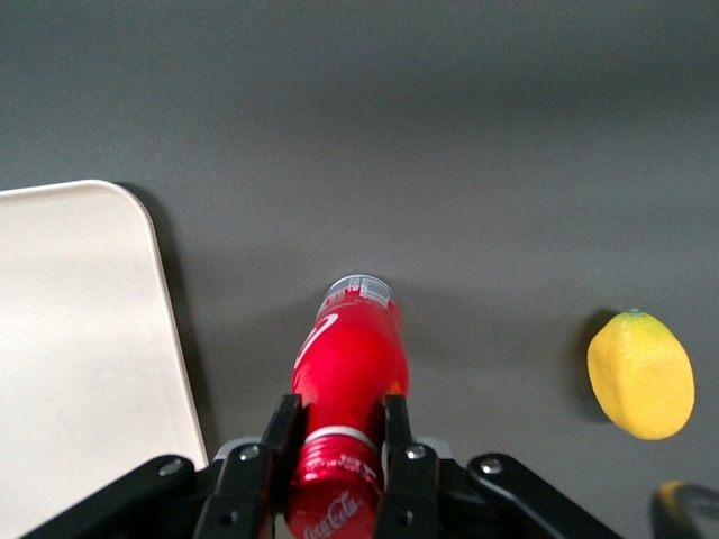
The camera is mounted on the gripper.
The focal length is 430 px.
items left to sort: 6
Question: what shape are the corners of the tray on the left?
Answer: the tray's visible corner is rounded.

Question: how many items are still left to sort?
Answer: 6 items

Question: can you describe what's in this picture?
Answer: a black gripper is at a red coca-cola bottle on a grey surface, with a pale tray on the left and a lemon on the right.

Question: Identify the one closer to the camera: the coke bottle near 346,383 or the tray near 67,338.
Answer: the coke bottle

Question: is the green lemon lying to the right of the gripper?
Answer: the lemon is to the right, but it's yellow rather than green.

